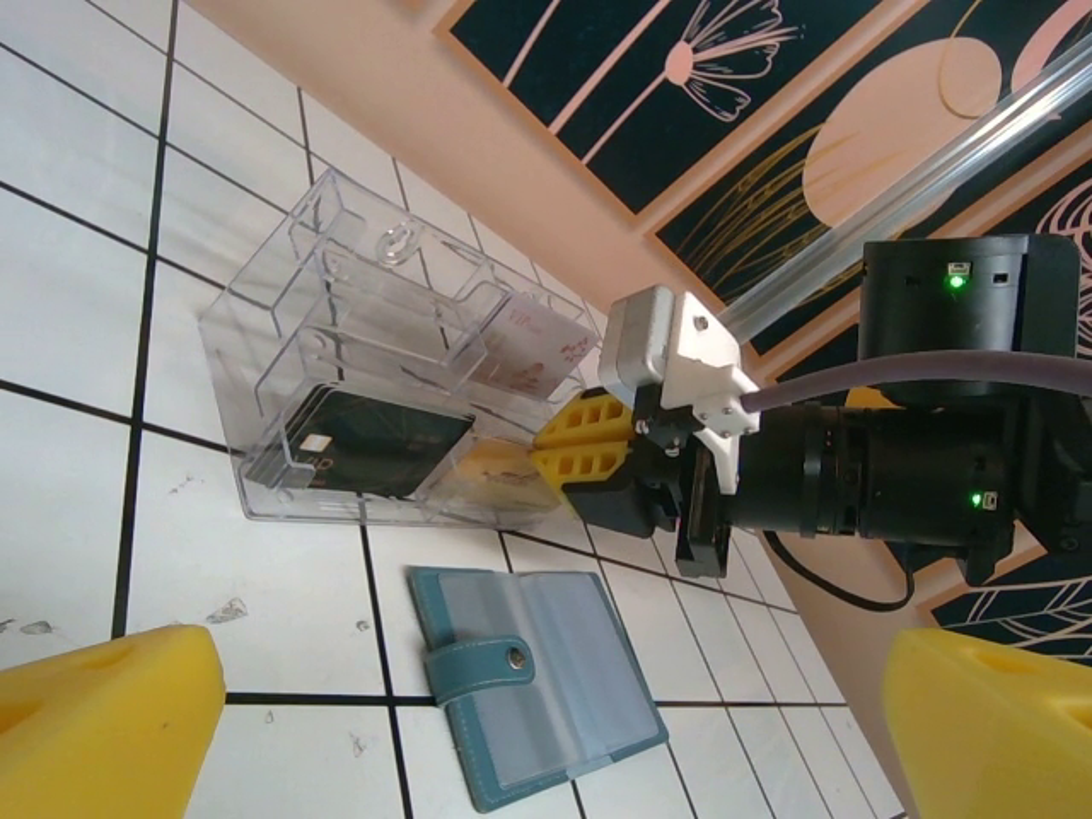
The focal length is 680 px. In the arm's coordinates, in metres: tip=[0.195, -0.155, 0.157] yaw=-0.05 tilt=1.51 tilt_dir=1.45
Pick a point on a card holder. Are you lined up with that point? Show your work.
Card holder: pixel (540, 717)
Going straight down, the gripper lands: below the picture
Gap right in the picture ≈ 0.143 m
Gap up in the picture ≈ 0.124 m
Picture right, in the arm's axes = (cos(yaw), sin(yaw)) = (cos(-0.05), sin(-0.05)) = (0.999, -0.050)
Picture up, in the arm's axes = (-sin(yaw), cos(yaw)) = (0.050, 0.999)
Move = gap right · picture right + gap up · picture up = 0.143 · (0.999, -0.050) + 0.124 · (0.050, 0.999) = (0.149, 0.117) m
Goal = tip + move = (0.195, -0.155) + (0.149, 0.117) = (0.344, -0.038) m
Distance to move = √(0.149² + 0.117²) = 0.189 m
Lined up (within 0.02 m)? 0.189 ≥ 0.02, so no
